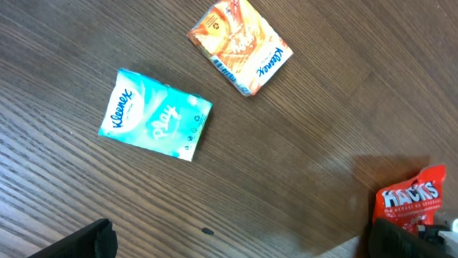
**Question:** what's the in-plane offset to the orange packet from the tool tip's line
Reply in plain English.
**Answer:** In the plane perpendicular to the gripper's axis, the tool must move to align with the orange packet by 3 millimetres left and 51 millimetres up.

**Question:** Say whether the Kleenex pack is less than 85 millimetres from the pincer tips. Reply YES or NO.
**Answer:** NO

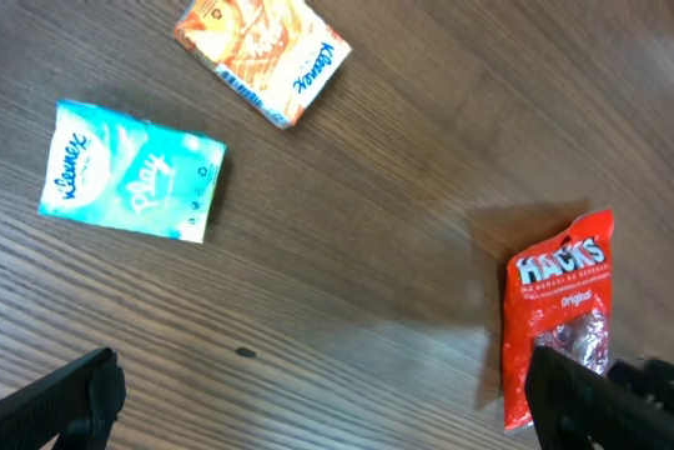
**Question:** Say whether the bag at (556, 311) is less than 210 millimetres from the pincer tips. Reply YES or NO.
**Answer:** NO

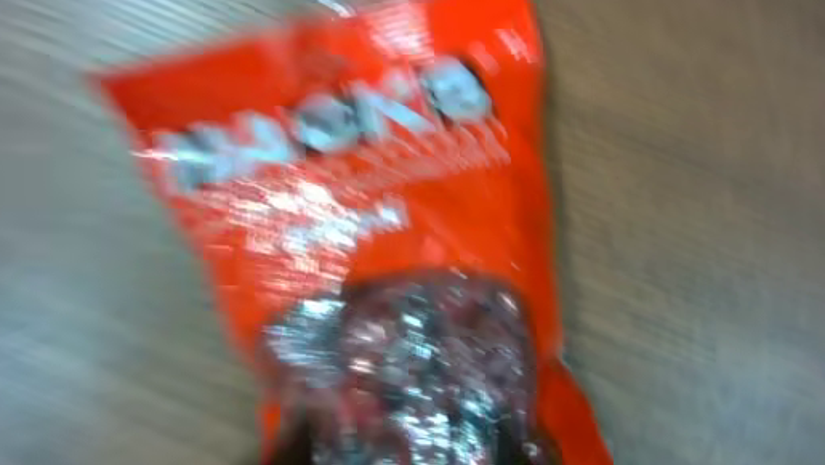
**Question:** Say whether the bag at (361, 241) is less than 70 millimetres from the pincer tips. Reply YES or NO.
**Answer:** YES

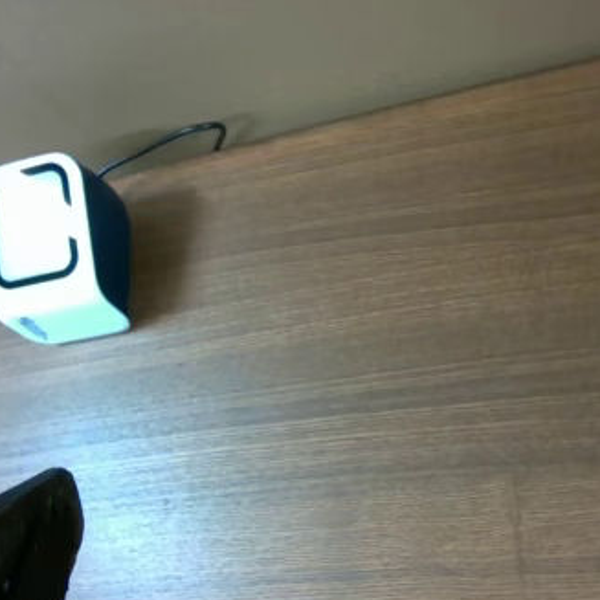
**Question:** Say whether the scanner at (55, 250) is less than 200 millimetres from the pincer tips. Reply YES or NO.
**Answer:** NO

